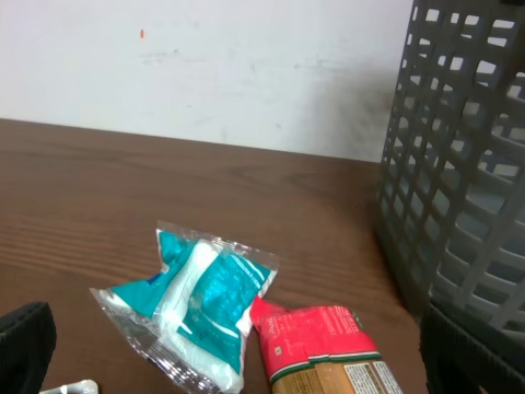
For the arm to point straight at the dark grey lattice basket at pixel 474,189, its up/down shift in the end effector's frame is 0.023 m down.
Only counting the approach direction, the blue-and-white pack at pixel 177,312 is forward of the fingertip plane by 0.102 m.
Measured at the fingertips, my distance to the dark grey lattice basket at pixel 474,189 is 0.213 m.
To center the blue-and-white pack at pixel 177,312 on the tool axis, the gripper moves 0.028 m left and 0.095 m down.
